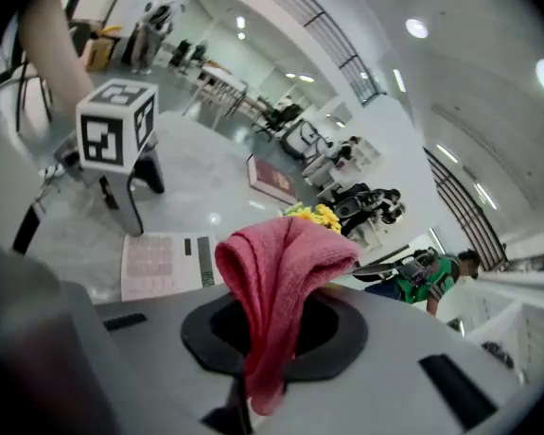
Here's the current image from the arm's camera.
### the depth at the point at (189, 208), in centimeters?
28.0 cm

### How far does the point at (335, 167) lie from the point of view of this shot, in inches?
131.0 in

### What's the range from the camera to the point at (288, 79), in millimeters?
3676 mm

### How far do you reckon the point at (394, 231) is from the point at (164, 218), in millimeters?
3376 mm

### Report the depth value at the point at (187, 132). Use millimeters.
386 mm

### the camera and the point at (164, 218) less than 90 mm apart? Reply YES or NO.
NO

